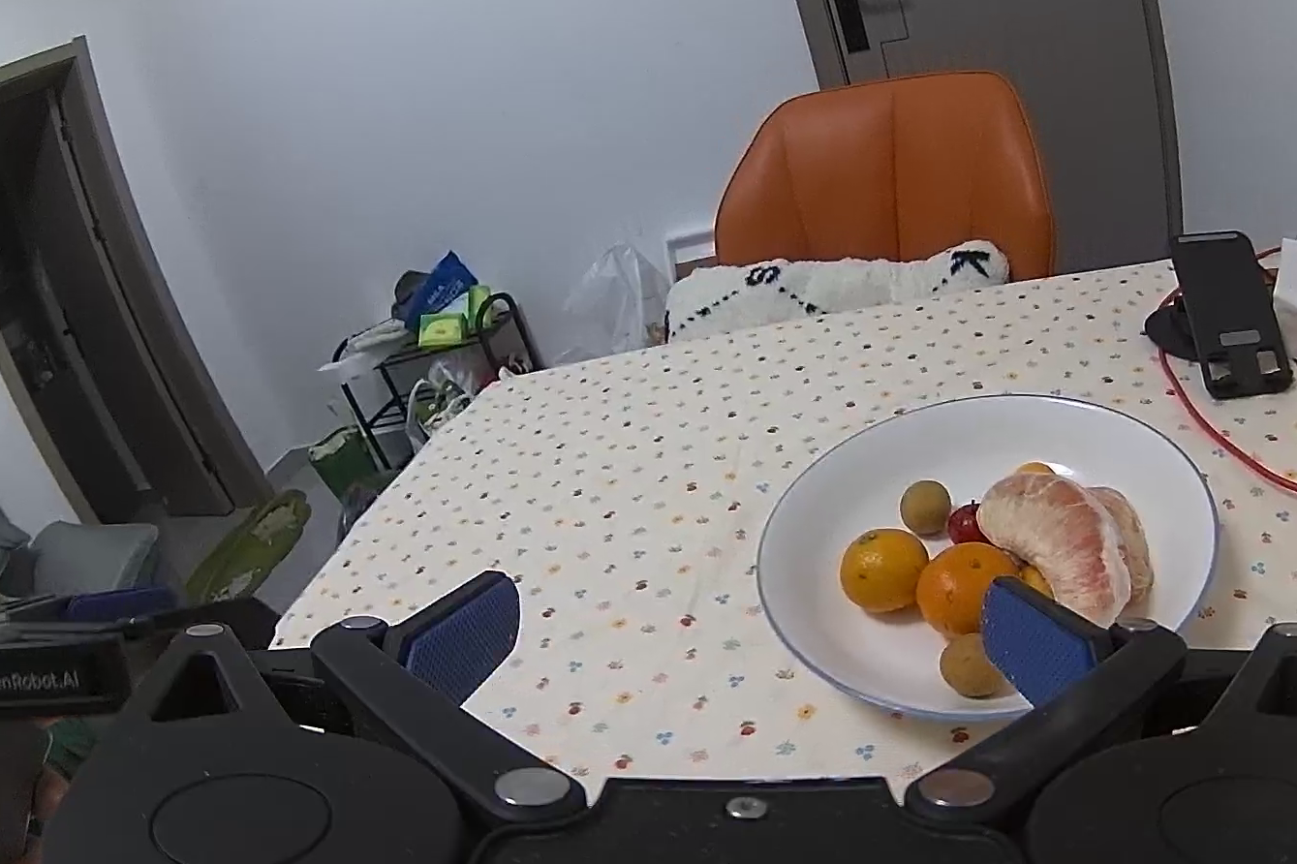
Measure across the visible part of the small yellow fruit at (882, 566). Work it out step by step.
Physical span: about 3.8 cm
Edge pixels: (867, 610), (895, 529)
Span in the image = sqrt((895 - 867)^2 + (610 - 529)^2) = 86 px
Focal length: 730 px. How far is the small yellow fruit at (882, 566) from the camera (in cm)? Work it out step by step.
Distance from the camera = focal length * physical span / span in the image = 730 * 3.8 / 86 = 32.3 cm
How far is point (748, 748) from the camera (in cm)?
27.6
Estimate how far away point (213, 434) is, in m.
2.29
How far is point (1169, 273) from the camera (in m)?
0.53
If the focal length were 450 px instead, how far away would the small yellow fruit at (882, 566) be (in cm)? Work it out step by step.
Distance from the camera = focal length * physical span / span in the image = 450 * 3.8 / 86 = 19.9 cm
